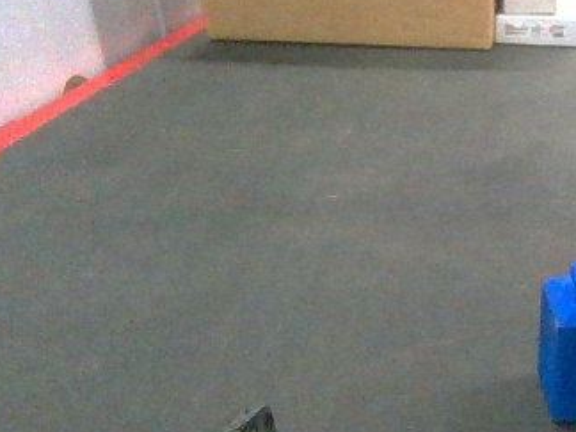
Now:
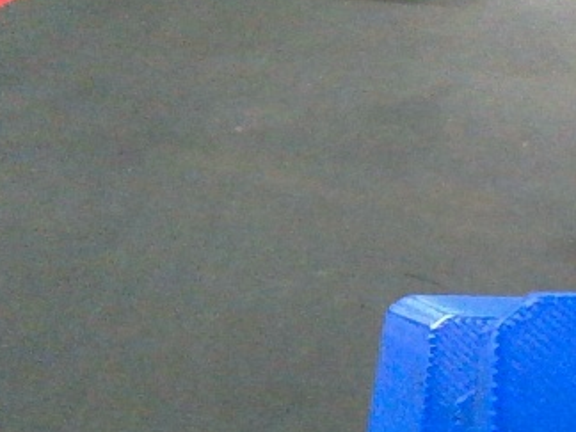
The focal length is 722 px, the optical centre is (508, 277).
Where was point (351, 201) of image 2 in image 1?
[461, 264]
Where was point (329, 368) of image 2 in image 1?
out of view
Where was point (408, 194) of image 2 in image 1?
[521, 254]
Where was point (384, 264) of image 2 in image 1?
[510, 328]
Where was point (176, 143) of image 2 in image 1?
[270, 214]
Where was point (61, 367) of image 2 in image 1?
out of view
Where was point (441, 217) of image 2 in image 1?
hidden
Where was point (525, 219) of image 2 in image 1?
out of view
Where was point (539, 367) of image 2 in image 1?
moved
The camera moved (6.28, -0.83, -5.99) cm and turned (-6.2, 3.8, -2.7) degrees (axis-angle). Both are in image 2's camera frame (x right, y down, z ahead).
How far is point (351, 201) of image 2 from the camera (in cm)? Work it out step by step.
Match in image 1: (461, 264)
Lens distortion: small
Without the rotation = (461, 264) rotated by (6.2, -3.8, 2.7) degrees = (415, 182)
Disparity in x = 415 − 351 = 64 px
Pixels from centre = 415 − 508 = -93 px
Depth = (focal length × move right − pixels from centre × move ahead) / disparity = (722 × 6.28 − (-93) × (-5.99)) / 64 = (4534.16 − 557.07) / 64 = 3977.09 / 64 = 62.1 cm
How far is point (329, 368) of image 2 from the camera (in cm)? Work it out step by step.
Match in image 1: out of view, so can't triangulate
Depth ≈ 45.8 cm
